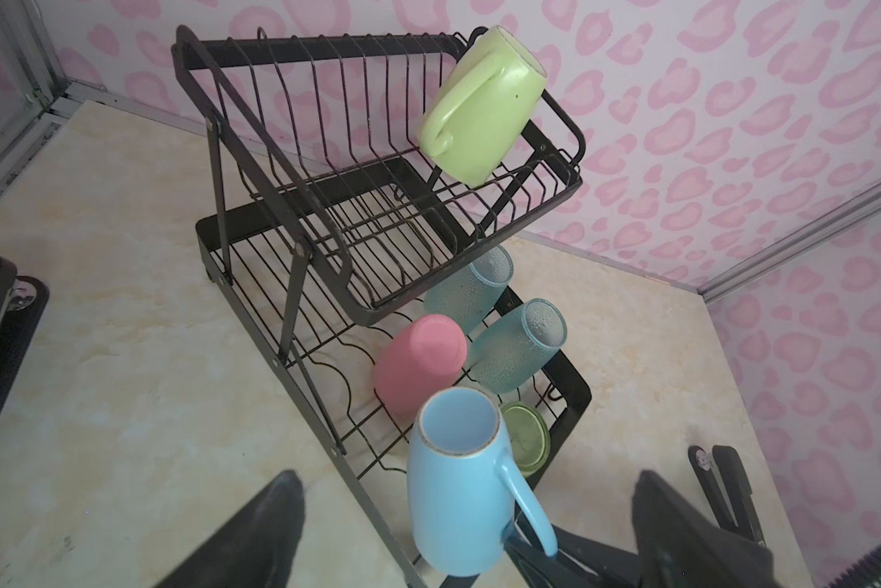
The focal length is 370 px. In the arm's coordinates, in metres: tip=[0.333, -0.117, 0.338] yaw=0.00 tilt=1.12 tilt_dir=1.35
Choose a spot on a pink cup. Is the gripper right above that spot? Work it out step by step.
Pink cup: pixel (416, 361)
Where the gripper would land: (309, 539)
Error right in the image: about 0.052 m
Error up in the image: about 0.125 m
Image right, in the arm's axes = (cos(yaw), sin(yaw)) = (cos(0.00), sin(0.00)) = (1.000, 0.000)
Image up, in the arm's axes = (-sin(yaw), cos(yaw)) = (0.000, 1.000)
Move = error right * image right + error up * image up = 0.052 * (1.000, 0.000) + 0.125 * (0.000, 1.000) = (0.052, 0.125) m
New position = tip + move = (0.333, -0.117) + (0.052, 0.125) = (0.385, 0.008) m
Distance to move = sqrt(0.052^2 + 0.125^2) = 0.135 m
Lined up (within 0.02 m)? 0.135 >= 0.02, so no
